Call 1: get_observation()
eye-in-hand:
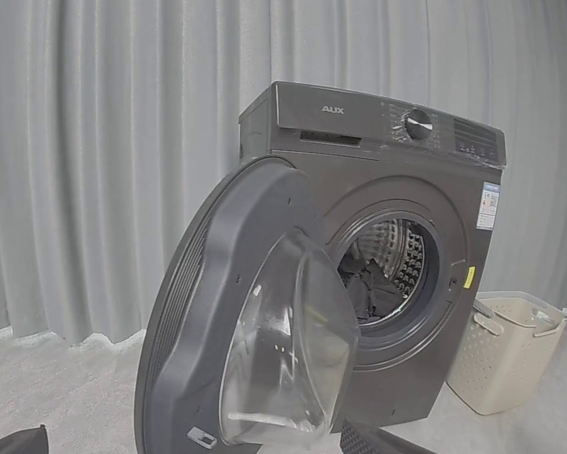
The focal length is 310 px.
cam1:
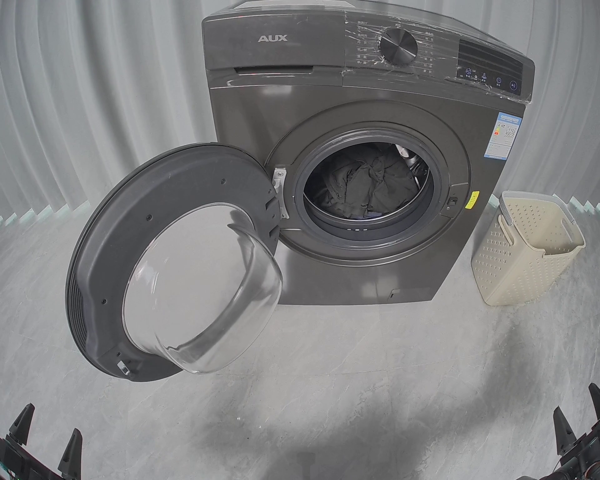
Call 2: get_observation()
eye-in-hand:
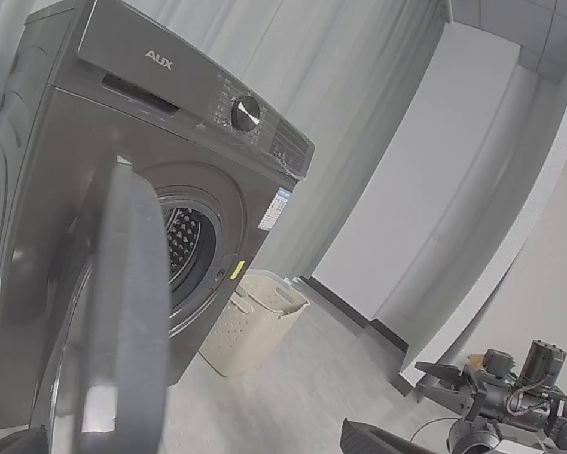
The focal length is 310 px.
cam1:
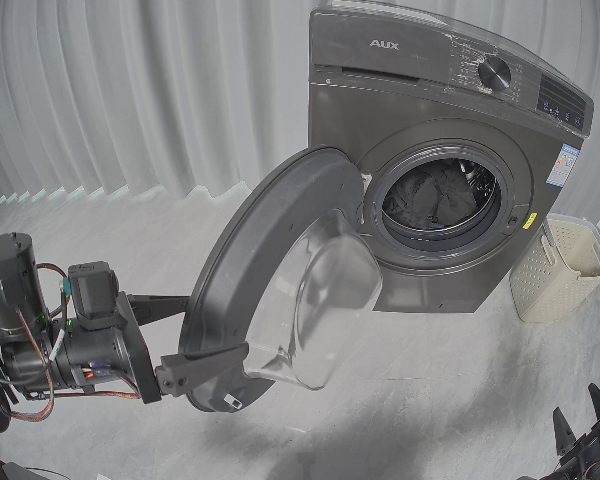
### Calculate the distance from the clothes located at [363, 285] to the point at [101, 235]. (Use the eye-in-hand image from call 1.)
Approx. 84.7cm

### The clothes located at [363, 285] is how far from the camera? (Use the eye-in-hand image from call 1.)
Approx. 85.9cm

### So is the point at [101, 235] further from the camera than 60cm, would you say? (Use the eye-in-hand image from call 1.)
Yep

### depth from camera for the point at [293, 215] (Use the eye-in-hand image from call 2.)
Approx. 209.1cm

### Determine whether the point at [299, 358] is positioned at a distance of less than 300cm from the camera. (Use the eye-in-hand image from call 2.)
Yep

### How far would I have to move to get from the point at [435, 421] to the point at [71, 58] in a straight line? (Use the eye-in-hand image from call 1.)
Approx. 166.0cm

